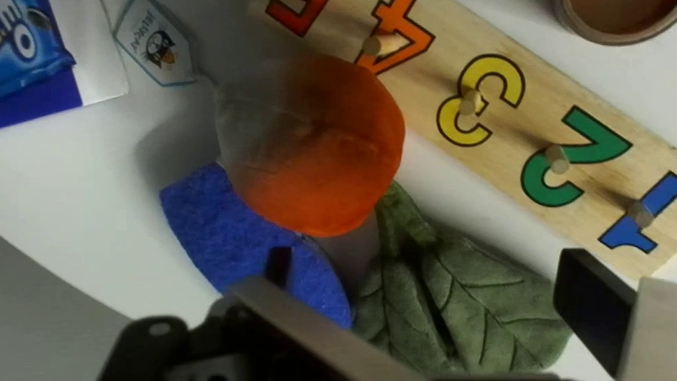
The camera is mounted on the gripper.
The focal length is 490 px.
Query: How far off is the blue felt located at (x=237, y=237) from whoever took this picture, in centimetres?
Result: 26.4 cm.
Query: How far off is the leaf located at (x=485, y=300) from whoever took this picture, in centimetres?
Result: 23.0 cm.
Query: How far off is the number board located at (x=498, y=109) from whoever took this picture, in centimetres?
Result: 21.3 cm.
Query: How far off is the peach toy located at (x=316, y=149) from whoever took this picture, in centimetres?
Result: 18.2 cm.
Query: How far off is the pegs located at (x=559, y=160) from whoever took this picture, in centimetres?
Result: 19.2 cm.
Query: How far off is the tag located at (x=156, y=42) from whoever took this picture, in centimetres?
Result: 25.5 cm.
